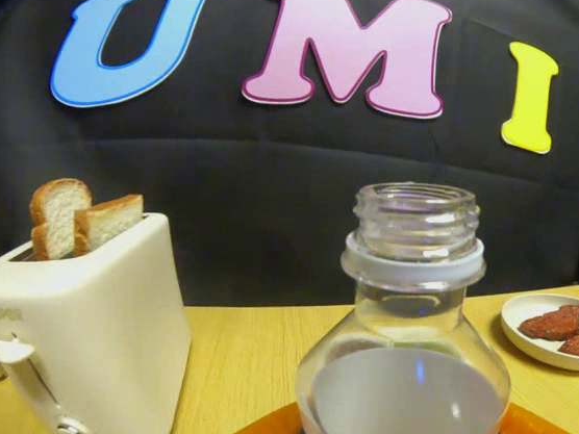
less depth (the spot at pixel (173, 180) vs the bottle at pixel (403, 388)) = bottle at pixel (403, 388)
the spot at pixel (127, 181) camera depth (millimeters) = 491
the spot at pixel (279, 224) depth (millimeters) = 534
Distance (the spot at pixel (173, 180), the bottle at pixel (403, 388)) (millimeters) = 493
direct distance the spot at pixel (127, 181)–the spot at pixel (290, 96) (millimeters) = 287
